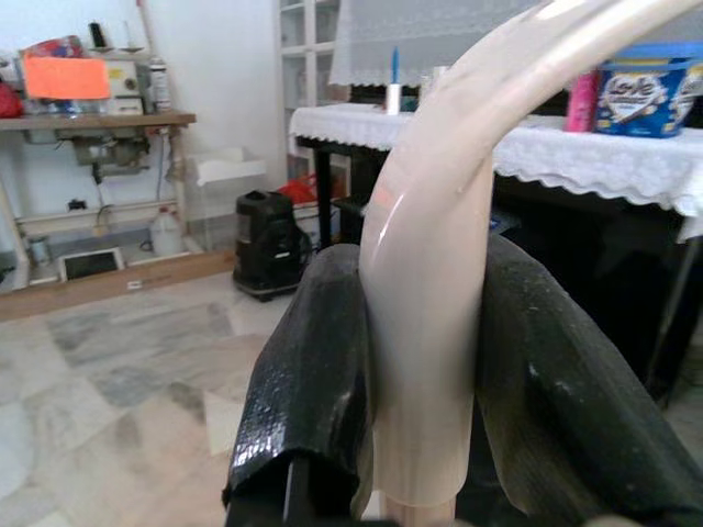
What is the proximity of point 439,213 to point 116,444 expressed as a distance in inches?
49.68

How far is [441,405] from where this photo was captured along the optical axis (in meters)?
0.08

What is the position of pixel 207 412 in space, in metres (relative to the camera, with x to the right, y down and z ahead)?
(-0.389, 0.423, 1.183)

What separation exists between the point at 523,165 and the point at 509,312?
1.07m

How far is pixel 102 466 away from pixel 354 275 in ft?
3.96

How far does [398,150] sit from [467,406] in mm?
51

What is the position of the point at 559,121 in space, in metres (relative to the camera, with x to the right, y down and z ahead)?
(0.528, -0.340, 1.122)

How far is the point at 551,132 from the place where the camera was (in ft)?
3.21

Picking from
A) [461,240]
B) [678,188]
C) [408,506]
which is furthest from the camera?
[678,188]

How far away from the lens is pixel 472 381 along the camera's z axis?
8.1 centimetres

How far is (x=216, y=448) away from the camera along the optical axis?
3.508 ft

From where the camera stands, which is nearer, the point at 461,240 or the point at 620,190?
the point at 461,240

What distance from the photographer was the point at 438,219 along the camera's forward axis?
0.06 m

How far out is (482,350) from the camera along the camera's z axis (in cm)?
7.4

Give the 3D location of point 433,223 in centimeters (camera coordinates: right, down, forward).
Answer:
(1.2, -0.5, 6.5)

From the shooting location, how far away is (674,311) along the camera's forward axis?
3.106ft

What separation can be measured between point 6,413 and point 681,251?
5.494 feet

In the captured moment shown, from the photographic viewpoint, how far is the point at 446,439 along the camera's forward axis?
85mm

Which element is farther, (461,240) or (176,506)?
(176,506)

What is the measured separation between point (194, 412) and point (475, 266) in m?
1.27

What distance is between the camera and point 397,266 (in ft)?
0.22

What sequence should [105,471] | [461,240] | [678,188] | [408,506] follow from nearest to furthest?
[461,240] < [408,506] < [678,188] < [105,471]

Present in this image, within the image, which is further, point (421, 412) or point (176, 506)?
point (176, 506)
